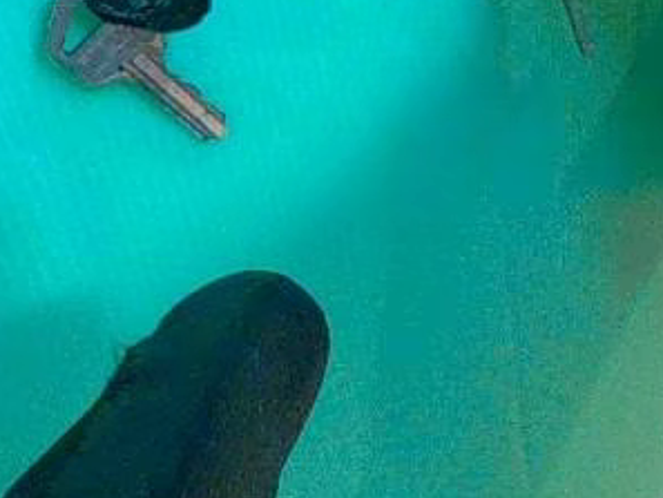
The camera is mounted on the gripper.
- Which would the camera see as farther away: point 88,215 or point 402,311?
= point 402,311
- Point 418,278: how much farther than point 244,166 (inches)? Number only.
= 1.7
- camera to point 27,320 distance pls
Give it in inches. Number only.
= 7.1
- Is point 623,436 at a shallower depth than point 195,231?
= No
